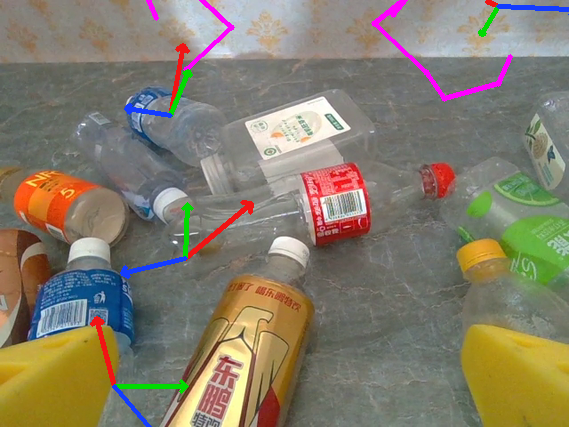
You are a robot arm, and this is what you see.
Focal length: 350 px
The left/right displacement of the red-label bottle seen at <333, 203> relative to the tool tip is 3.4 cm right.
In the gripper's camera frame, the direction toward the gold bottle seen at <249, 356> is down.
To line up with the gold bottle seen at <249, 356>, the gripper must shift left.
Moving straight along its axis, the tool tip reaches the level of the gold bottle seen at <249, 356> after 7.0 cm.
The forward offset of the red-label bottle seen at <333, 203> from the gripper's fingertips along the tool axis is 17.2 cm.
